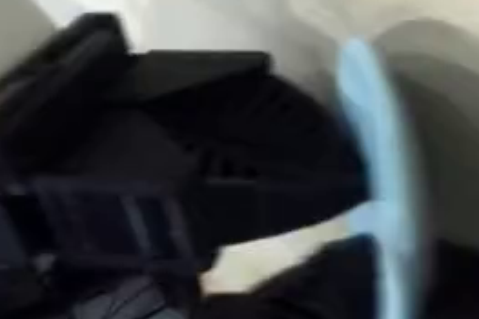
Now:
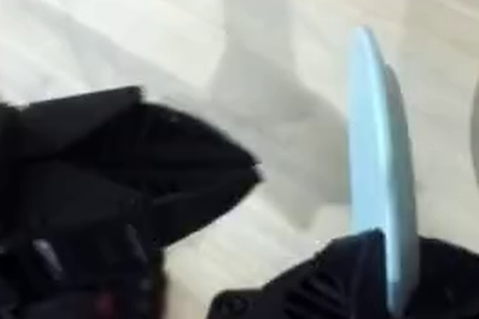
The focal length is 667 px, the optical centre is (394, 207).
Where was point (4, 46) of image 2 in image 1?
hidden
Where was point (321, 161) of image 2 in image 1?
hidden
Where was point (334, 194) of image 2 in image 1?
hidden
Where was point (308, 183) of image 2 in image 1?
hidden
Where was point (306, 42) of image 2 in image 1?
out of view
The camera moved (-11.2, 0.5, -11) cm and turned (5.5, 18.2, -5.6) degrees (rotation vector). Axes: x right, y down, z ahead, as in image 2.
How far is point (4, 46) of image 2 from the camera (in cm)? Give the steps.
Same point in image 1: hidden, so can't triangulate
Estimated depth ≈ 55.7 cm
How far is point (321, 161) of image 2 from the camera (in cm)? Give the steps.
Same point in image 1: hidden, so can't triangulate
Estimated depth ≈ 39.3 cm
